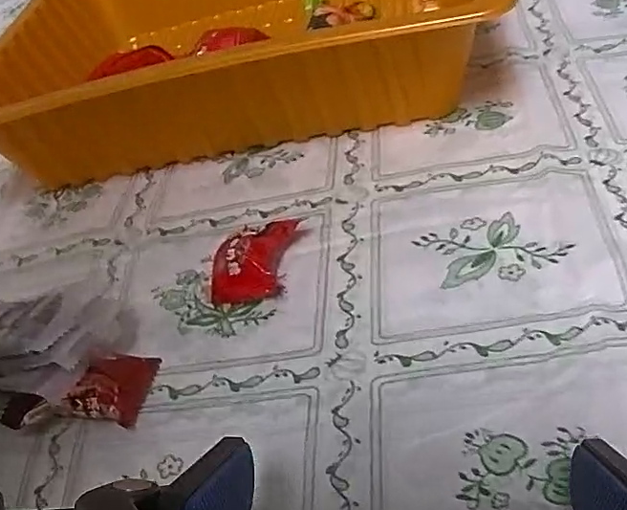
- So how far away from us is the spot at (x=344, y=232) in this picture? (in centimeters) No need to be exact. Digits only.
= 27
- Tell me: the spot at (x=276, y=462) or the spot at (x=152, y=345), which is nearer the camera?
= spot at (x=276, y=462)
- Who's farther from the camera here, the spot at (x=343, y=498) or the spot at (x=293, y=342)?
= spot at (x=293, y=342)
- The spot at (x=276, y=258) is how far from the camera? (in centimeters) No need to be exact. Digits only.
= 26
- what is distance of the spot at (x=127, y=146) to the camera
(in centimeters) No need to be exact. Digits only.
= 33
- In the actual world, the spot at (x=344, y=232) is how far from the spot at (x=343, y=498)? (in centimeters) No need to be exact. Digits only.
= 11
